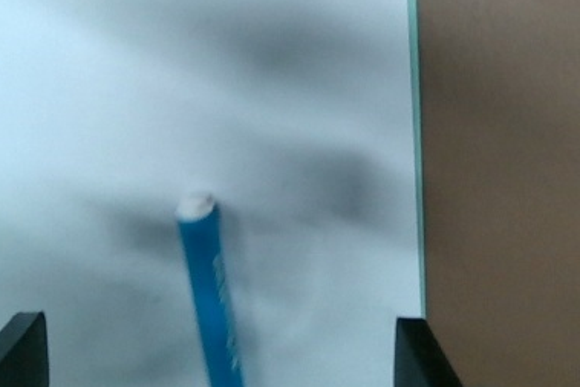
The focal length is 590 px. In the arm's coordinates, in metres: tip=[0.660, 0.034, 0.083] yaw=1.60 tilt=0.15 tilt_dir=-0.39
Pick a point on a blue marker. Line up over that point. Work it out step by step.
Blue marker: at (198, 219)
Spot straight below the gripper: (249, 208)
Offset right in the image ≈ -0.020 m
Offset up in the image ≈ 0.001 m
Image right, in the arm's axes = (cos(yaw), sin(yaw)) = (cos(1.60), sin(1.60)) = (-0.029, 1.000)
Image up, in the arm's axes = (-sin(yaw), cos(yaw)) = (-1.000, -0.029)
Move = offset right · image right + offset up · image up = -0.020 · (-0.029, 1.000) + 0.001 · (-1.000, -0.029) = (0.000, -0.020) m
New position = tip + move = (0.660, 0.034) + (0.000, -0.020) = (0.660, 0.014) m
Length of the move = √(0.000² + (-0.020)²) = 0.02000 m
Lined up already (within 0.02 m)? 0.02000 ≥ 0.02, so no
